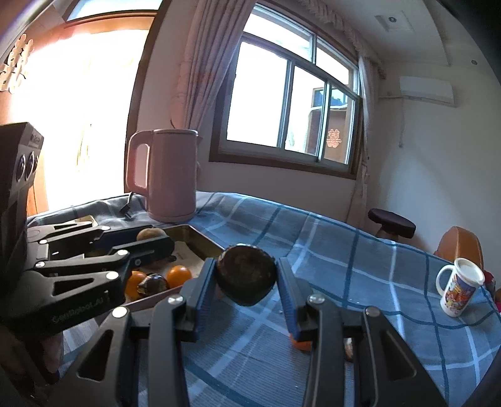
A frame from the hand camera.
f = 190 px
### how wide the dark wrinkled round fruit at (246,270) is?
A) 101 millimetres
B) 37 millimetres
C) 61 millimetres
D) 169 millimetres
B) 37 millimetres

